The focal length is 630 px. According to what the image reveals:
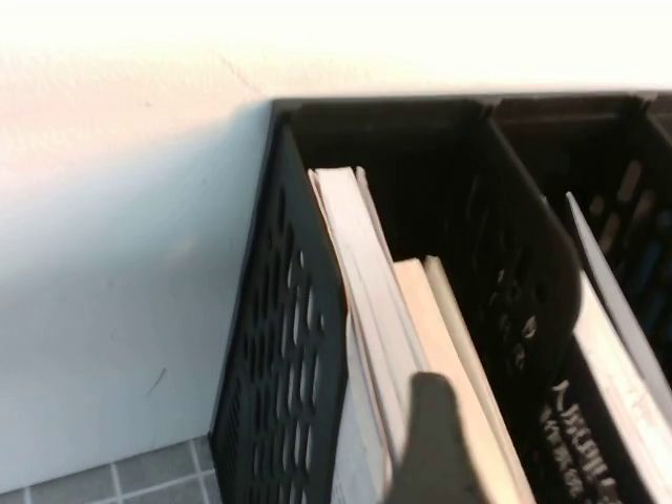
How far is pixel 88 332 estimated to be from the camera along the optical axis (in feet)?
1.03

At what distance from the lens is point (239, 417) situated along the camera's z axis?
34.9 centimetres

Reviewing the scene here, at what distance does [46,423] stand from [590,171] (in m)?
0.33

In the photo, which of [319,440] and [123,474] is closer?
[319,440]

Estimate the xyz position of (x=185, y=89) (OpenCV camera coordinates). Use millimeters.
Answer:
(-50, -59, 218)

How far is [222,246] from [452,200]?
0.10 m

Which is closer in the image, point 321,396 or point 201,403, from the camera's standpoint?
point 321,396

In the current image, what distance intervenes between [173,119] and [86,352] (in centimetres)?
15.6

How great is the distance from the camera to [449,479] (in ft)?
0.25

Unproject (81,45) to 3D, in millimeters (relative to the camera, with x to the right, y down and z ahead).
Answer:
(-77, -66, 196)

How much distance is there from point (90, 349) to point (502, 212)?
21.4 centimetres

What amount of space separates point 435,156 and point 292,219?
7.7 centimetres

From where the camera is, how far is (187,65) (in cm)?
21.1

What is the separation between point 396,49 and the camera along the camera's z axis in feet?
0.73

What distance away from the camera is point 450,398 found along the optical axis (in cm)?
9.9

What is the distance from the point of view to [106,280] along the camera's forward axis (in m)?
0.28

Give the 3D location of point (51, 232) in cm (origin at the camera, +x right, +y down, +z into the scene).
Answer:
(-11.1, -1.1, 25.2)

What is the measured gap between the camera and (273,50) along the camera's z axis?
21.2 cm

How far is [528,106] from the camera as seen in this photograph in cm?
26.5

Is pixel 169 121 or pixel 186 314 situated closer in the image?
pixel 169 121

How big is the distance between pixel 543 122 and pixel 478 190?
0.05 metres
